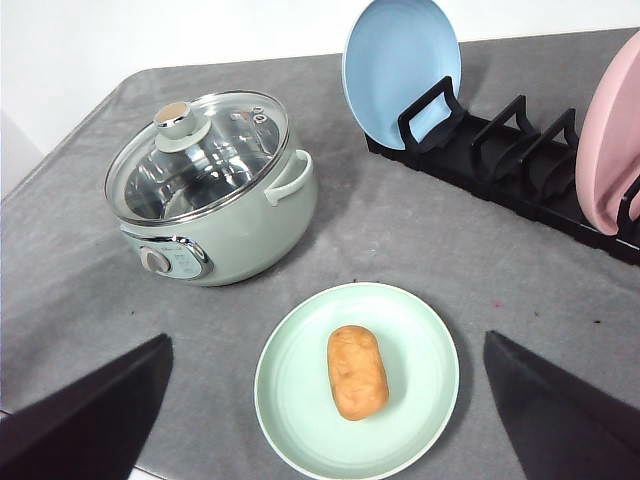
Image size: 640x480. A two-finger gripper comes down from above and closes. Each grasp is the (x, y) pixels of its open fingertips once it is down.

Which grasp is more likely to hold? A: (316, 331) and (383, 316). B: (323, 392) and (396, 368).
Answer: B

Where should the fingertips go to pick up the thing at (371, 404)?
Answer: [[322, 383], [396, 364]]

